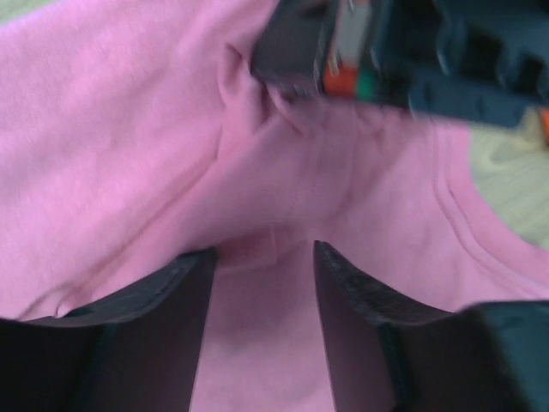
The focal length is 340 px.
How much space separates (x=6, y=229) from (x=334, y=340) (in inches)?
5.52

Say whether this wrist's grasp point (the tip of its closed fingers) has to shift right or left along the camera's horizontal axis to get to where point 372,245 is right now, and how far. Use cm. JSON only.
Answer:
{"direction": "right", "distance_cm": 5.5}

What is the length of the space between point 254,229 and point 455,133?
0.12 m

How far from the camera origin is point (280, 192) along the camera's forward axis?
0.16 metres

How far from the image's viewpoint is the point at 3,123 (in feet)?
0.44

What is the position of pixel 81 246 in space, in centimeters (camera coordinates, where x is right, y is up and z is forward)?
(-8.6, -1.6, 14.5)

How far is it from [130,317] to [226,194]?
0.09m

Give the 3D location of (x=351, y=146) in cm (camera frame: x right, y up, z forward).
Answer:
(3.6, 3.2, 16.4)

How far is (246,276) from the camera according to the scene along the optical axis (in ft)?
0.53

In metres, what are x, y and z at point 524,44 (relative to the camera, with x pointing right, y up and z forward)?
(0.045, 0.030, 0.060)

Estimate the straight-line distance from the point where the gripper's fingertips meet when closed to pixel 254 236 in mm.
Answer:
11

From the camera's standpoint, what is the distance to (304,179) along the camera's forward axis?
16.1 cm

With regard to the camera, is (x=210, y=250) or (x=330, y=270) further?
(x=210, y=250)

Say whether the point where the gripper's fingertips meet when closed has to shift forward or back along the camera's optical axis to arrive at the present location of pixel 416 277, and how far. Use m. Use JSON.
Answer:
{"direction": "forward", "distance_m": 0.028}

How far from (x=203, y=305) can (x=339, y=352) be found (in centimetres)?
5.8

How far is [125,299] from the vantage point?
0.08 metres

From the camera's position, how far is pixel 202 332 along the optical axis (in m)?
0.13

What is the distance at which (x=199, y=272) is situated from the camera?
0.413 feet

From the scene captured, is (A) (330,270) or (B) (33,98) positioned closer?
(A) (330,270)

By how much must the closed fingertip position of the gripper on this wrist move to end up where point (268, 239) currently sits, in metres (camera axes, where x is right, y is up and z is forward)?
(0.002, 0.003, 0.011)

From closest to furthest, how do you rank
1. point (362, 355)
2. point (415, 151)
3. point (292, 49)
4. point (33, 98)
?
point (362, 355) < point (292, 49) < point (33, 98) < point (415, 151)

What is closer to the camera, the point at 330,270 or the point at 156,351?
the point at 156,351

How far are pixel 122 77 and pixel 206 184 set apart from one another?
5.8cm

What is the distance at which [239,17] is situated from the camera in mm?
148

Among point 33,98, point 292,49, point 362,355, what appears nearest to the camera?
point 362,355

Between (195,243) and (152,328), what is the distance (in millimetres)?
71

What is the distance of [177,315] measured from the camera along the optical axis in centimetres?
9.9
